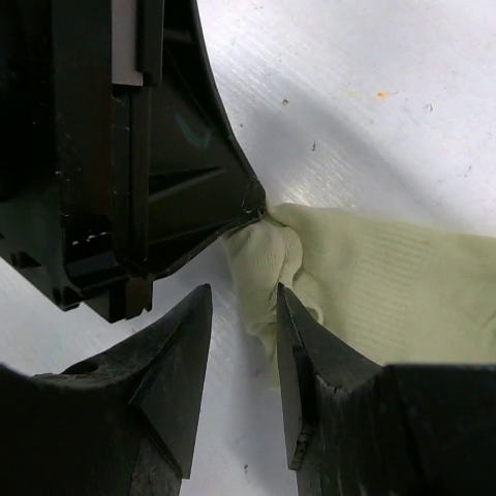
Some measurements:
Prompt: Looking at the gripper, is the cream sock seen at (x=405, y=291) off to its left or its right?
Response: Right.

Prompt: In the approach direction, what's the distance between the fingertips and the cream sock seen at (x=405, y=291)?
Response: About 0.4 inches.

